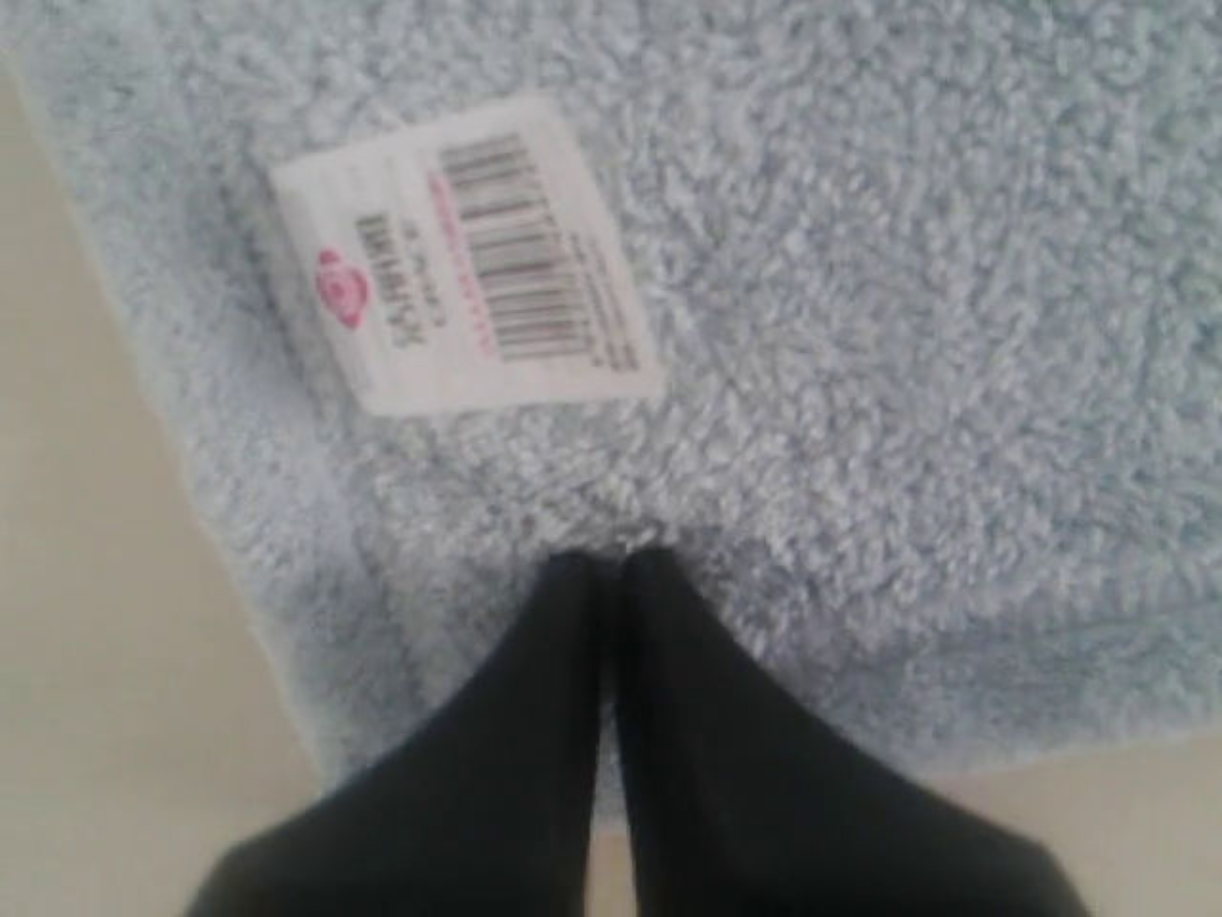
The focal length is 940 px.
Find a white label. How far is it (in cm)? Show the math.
Location: (455, 239)
Edges: (327, 325), (616, 233)
Span in pixels = √((616 − 327)² + (325 − 233)²) = 303 px
Actual span ≈ 3.9 cm
Depth = focal length × actual span ÷ span in pixels = 940 × 3.9 ÷ 303 = 12.1 cm
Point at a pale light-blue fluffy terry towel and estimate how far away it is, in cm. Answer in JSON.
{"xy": [923, 228], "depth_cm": 10.3}
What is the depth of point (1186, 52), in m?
0.096
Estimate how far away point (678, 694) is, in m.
0.081
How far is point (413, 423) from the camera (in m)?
0.121
